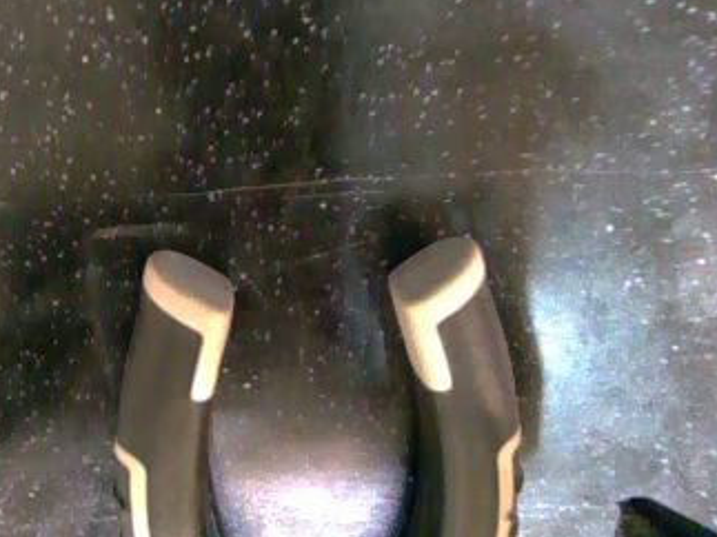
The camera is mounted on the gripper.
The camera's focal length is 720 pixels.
depth of pixel 416,267
Report lengths in meters. Digits only. Answer: 0.097
Give the depth of pixel 165,358 relative to the camera. Report lengths in meters. Digits only. Answer: 0.088
What's the camera's distance to pixel 236,207 (meters)? Digits only. Answer: 0.099
Roughly how far is pixel 416,267 from pixel 105,382 in the actual scene (meters)? Digits only. Answer: 0.048
Pixel 105,382 is how far from the camera (meters)? Digits only. Answer: 0.103
How far is pixel 294,276 from where the picture was taken (meters)? Digits only. Answer: 0.103
Distance of pixel 196,471 from the lens (meters)? Digits only. Answer: 0.093
I want to know how far pixel 236,207 is from pixel 294,276. Report lengths in meters. Digits only. Answer: 0.013
